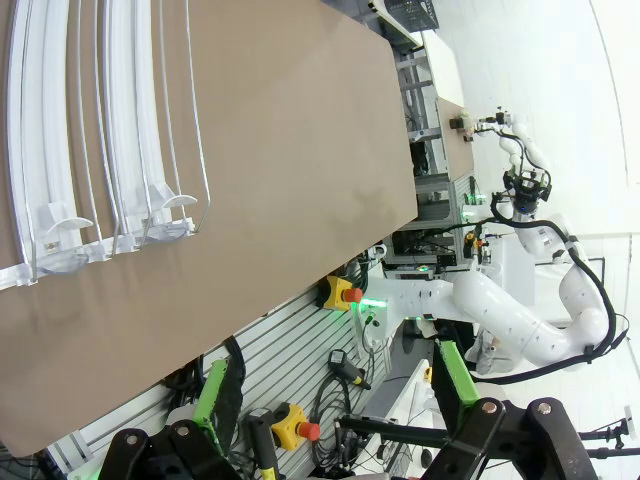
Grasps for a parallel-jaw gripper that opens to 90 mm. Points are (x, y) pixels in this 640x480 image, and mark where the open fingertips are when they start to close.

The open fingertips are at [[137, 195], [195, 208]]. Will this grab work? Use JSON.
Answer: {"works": true}

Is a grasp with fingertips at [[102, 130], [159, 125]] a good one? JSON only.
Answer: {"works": false, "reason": "slips"}

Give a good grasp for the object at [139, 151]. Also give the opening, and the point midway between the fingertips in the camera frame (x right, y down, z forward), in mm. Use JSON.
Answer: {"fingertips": [[169, 171], [185, 251]], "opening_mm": 86, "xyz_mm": [-155, -49, 351]}

